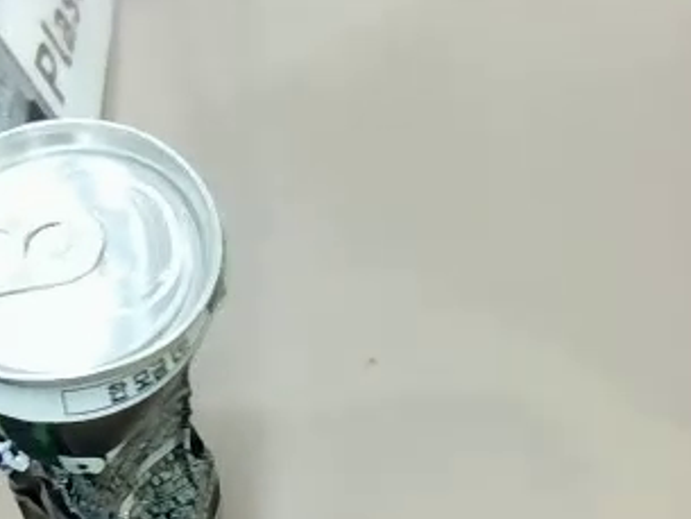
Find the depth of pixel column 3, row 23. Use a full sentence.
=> The range from the camera to pixel column 3, row 23 is 23.5 centimeters.
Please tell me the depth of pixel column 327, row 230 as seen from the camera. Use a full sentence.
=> Pixel column 327, row 230 sits 29.5 centimeters from the camera.
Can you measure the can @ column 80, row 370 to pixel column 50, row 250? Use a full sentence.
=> From the can @ column 80, row 370 to pixel column 50, row 250 it is 2.2 centimeters.
